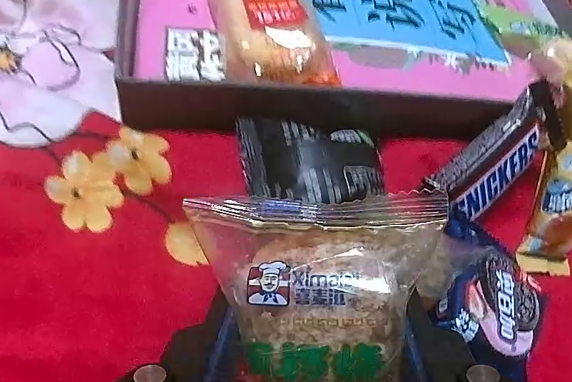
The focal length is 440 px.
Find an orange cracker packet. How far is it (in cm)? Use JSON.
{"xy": [274, 18], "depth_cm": 17.9}
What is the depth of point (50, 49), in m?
0.169
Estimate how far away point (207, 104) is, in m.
0.152
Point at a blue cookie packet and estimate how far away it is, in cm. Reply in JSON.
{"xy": [494, 303], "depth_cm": 16.4}
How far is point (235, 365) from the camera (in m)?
0.093
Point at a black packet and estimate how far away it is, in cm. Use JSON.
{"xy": [309, 160], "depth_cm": 14.9}
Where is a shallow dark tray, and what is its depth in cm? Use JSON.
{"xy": [301, 108], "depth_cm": 16.4}
